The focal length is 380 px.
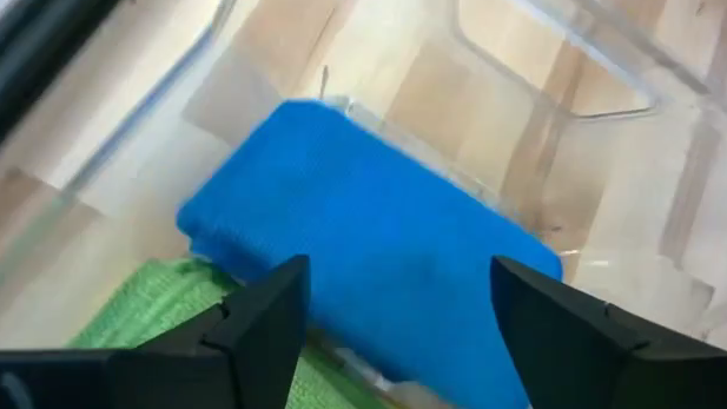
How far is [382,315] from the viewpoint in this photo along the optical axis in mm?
137

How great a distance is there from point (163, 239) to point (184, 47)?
0.309 ft

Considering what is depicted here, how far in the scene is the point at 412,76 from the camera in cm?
20.7

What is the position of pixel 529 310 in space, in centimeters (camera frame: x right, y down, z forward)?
(3.7, 2.3, 8.3)

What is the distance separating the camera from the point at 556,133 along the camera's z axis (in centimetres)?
21.7

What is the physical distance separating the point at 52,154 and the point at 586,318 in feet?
0.68

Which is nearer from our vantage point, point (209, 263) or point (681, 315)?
point (209, 263)

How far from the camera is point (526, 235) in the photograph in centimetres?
15.8

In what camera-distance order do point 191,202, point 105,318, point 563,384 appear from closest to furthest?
point 563,384 → point 105,318 → point 191,202

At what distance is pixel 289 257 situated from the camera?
13.6cm

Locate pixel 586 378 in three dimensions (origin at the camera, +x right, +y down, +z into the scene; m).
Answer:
(0.039, 0.031, 0.066)

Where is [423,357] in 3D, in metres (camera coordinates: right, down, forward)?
(0.022, 0.055, 0.137)

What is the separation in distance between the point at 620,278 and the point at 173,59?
0.26 metres

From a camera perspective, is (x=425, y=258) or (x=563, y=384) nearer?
(x=563, y=384)

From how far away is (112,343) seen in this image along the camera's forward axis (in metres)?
0.11

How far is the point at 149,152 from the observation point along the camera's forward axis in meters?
0.17

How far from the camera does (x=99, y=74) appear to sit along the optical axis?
176 mm

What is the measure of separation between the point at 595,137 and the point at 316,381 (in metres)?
0.21

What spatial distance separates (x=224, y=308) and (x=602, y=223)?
212 millimetres

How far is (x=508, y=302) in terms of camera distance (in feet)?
0.30

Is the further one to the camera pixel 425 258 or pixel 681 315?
pixel 681 315

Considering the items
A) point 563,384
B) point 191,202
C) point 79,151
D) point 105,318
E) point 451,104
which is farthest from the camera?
point 451,104

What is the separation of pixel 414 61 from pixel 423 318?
138 mm
